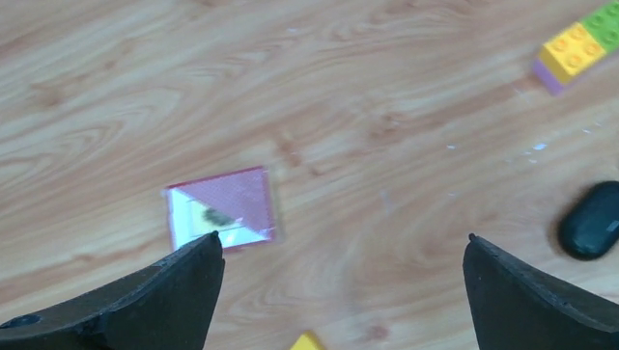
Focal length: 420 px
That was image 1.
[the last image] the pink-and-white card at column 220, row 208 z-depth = 353 millimeters
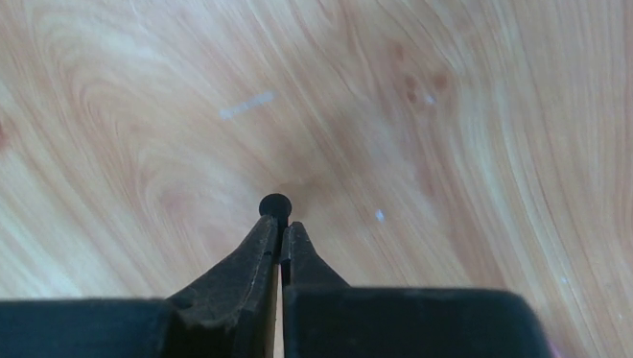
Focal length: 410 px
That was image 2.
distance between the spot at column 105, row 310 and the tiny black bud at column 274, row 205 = 132 millimeters
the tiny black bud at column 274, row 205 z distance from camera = 165 millimeters
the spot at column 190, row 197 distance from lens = 169 millimeters
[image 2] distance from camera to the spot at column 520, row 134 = 160 millimeters
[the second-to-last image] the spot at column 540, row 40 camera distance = 340 millimeters
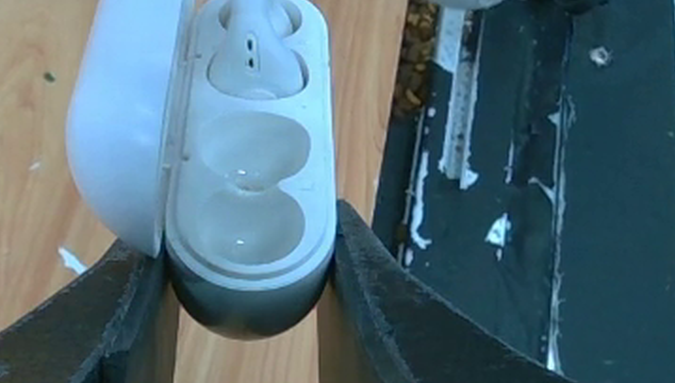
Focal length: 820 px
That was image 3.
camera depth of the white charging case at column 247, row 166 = 121 millimeters
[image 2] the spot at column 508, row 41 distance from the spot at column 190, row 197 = 134 millimeters
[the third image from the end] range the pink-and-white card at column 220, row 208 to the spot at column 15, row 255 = 217 millimeters
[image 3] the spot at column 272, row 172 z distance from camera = 121 millimeters
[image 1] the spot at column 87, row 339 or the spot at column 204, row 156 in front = the spot at column 87, row 339
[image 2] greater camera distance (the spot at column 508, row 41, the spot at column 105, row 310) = the spot at column 508, row 41
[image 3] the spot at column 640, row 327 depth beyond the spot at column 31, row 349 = 273 millimeters
